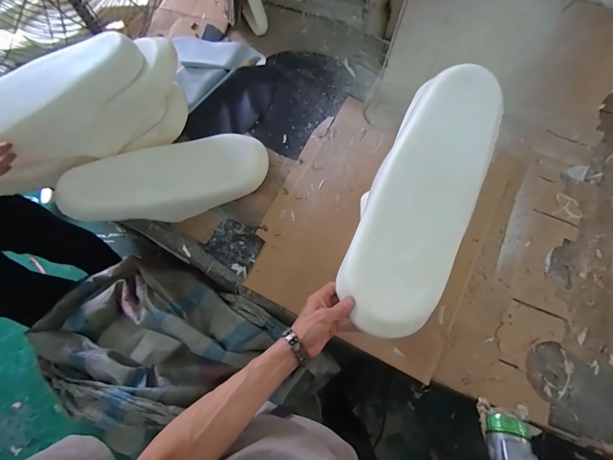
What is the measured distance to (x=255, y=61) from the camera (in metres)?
0.943

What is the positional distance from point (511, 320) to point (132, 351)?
46.94 inches

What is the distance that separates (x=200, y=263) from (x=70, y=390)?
564 millimetres

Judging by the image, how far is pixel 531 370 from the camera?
2.294 feet

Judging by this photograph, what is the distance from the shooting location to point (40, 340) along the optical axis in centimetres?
96.3

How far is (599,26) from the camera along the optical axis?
715 millimetres

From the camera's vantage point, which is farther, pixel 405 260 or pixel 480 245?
pixel 480 245

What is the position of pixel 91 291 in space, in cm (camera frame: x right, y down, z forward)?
(-74.1, 21.4, 109.4)

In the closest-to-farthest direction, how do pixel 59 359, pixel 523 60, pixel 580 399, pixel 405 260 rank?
pixel 405 260, pixel 580 399, pixel 523 60, pixel 59 359

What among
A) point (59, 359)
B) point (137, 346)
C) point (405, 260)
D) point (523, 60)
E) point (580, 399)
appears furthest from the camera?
point (137, 346)

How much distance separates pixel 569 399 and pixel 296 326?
0.661m

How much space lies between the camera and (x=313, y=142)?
2.885 feet

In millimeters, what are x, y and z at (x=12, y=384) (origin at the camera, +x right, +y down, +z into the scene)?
(-1318, 692, 1421)

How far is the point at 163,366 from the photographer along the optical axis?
1076mm

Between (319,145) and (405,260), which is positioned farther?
(319,145)

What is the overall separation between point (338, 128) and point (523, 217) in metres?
0.528

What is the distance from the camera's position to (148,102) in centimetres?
72.1

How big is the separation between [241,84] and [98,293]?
2.794 ft

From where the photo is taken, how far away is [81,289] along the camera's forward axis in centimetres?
107.5

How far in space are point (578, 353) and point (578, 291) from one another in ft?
0.476

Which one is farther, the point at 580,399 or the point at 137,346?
the point at 137,346

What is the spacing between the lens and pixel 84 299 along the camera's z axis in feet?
3.575

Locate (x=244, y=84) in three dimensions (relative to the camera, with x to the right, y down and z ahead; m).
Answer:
(-0.181, -0.429, 0.930)
